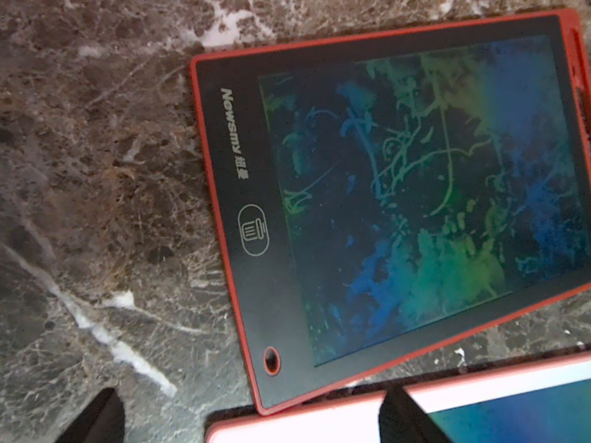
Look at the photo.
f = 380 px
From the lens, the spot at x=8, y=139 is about 13 cm away.
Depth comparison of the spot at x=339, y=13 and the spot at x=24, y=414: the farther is the spot at x=339, y=13.
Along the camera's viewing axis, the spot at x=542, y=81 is 22 cm out.
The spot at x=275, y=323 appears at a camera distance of 17 cm.
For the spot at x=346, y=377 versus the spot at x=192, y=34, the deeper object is the spot at x=346, y=377.
